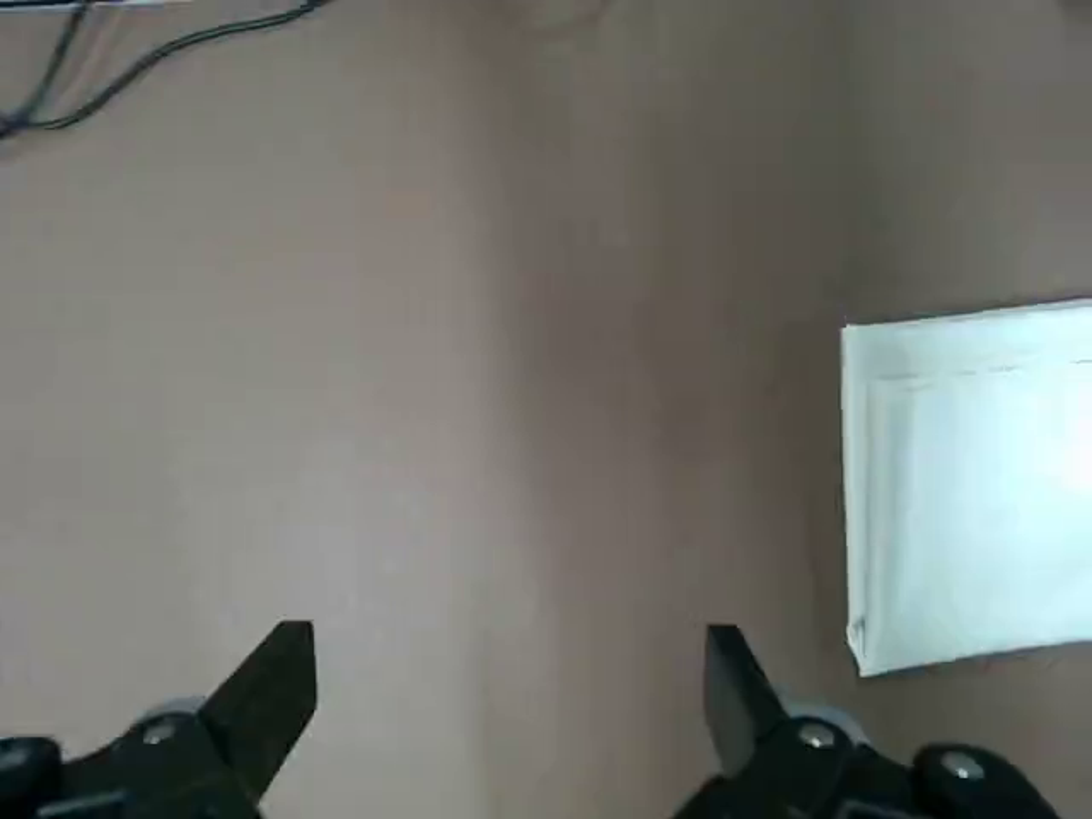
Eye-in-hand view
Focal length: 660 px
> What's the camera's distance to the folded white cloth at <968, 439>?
18.9 inches
